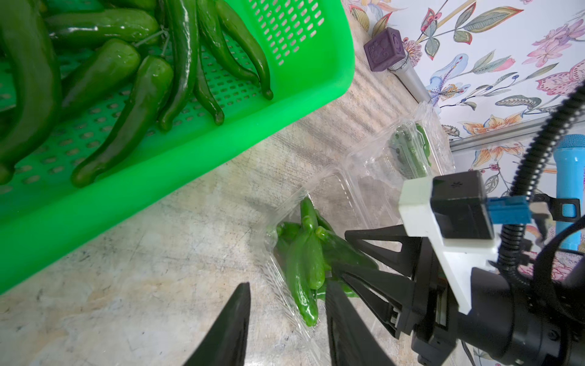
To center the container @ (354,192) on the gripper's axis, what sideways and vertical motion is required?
Right: 105mm, down: 81mm.
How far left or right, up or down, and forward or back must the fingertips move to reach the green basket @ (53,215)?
Left: 78mm, up: 47mm, back: 7mm.
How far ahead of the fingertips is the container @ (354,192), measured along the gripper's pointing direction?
225mm.
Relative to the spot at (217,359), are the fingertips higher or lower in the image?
Higher.
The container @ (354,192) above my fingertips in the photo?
Yes.
